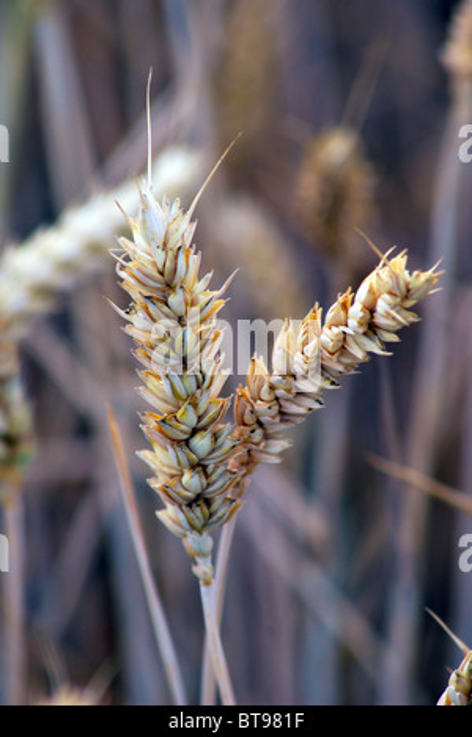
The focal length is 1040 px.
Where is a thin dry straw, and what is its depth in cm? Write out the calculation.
Position in the image: (147, 569)
Opposite edges: (109, 408), (181, 704)
Apparent span = √((181 − 109)² + (704 − 408)²) = 305 px
True span ≈ 6.8 cm
Depth = focal length × true span / apparent span = 1040 × 6.8 / 305 = 23.2 cm
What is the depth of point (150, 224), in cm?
19.2
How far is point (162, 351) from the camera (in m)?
0.20
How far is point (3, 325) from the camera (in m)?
0.28
